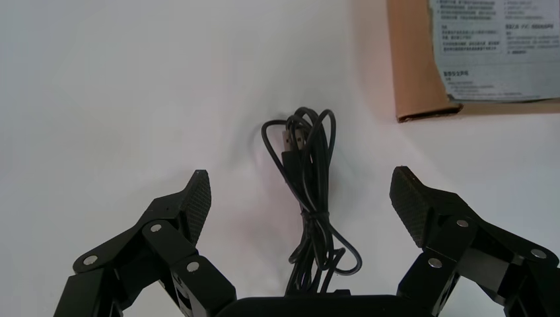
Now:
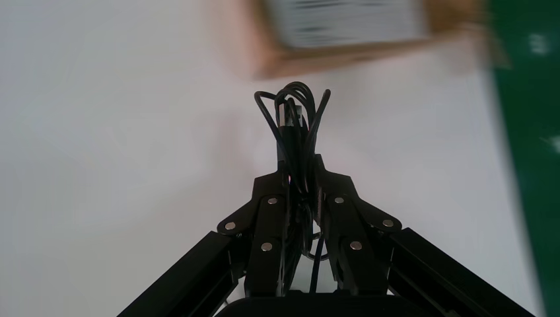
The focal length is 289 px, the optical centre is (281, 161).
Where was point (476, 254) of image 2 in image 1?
out of view
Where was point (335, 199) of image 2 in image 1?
on the gripper
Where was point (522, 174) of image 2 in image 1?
out of view
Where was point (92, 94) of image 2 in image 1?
[247, 121]
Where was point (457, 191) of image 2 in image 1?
out of view
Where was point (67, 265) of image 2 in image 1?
hidden
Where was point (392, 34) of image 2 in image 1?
[546, 92]
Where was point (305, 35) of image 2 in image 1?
[459, 85]
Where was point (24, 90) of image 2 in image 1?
[189, 111]
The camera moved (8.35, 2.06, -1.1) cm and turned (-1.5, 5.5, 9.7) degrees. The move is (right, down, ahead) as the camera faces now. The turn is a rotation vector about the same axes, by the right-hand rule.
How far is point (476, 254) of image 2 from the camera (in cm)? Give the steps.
In image 1: out of view, so can't triangulate
Depth by eye ≈ 32.0 cm
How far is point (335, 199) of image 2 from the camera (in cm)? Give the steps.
In image 1: it moves with the camera, so can't triangulate
Depth by eye ≈ 11.4 cm
